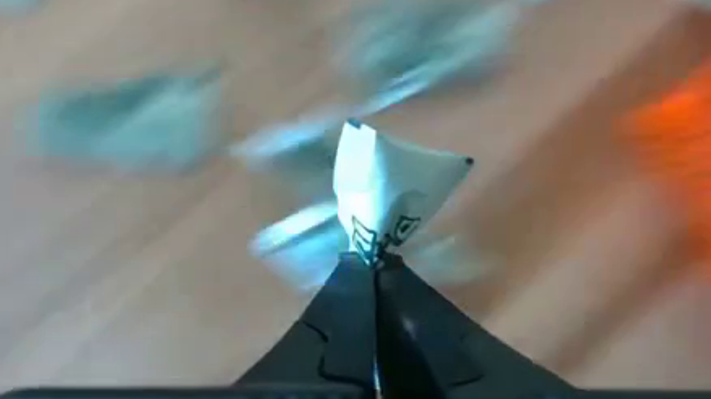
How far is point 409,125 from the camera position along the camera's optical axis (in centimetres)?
20.3

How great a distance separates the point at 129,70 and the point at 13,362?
0.358 ft

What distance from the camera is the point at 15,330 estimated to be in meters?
0.17

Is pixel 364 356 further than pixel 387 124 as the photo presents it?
No

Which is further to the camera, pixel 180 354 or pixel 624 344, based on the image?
pixel 624 344

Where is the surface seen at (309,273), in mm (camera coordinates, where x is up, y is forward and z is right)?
(-27, 195, -17)

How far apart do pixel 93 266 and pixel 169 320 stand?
33mm

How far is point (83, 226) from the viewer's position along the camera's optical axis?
179mm

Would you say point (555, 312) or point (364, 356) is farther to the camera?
point (555, 312)

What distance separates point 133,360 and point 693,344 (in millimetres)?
230

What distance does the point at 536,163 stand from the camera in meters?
0.21

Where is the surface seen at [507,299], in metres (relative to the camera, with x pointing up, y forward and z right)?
(-0.040, 0.214, 0.060)

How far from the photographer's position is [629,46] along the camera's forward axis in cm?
22.3

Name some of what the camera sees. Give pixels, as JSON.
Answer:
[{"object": "pale green-and-white paper sachet", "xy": [385, 188]}]

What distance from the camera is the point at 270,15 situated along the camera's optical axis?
191mm

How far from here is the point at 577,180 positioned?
219 millimetres

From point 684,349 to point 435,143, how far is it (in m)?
0.14

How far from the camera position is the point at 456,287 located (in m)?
0.21
